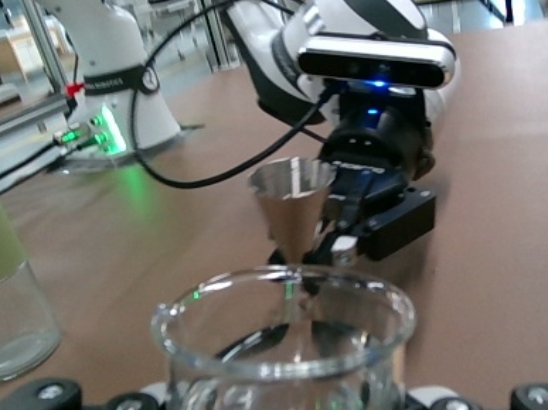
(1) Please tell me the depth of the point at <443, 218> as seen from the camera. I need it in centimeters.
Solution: ~54.7 cm.
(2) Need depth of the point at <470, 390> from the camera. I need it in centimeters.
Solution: ~34.8 cm.
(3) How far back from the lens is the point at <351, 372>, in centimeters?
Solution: ~11.5 cm.
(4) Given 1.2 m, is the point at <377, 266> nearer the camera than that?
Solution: Yes.
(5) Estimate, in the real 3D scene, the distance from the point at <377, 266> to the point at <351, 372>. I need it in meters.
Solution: ~0.392 m.
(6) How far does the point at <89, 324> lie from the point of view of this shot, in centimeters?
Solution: ~53.7 cm.
